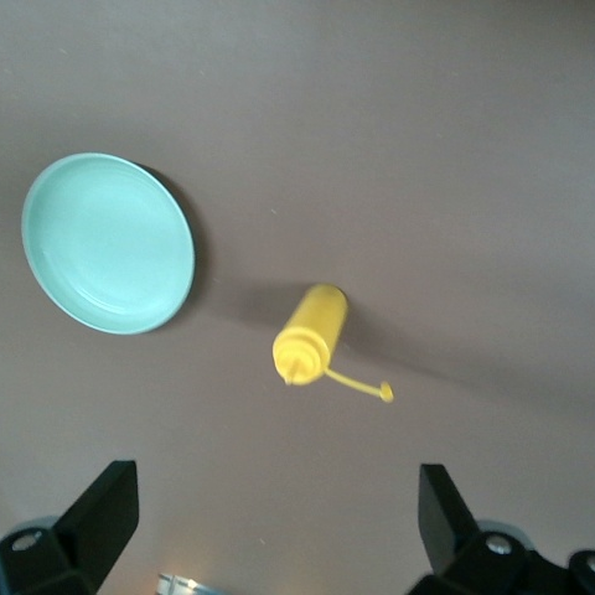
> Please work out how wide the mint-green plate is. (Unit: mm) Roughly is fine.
201 millimeters
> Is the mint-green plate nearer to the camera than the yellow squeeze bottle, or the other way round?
the yellow squeeze bottle
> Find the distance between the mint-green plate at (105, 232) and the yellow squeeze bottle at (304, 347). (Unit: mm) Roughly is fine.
294 millimeters
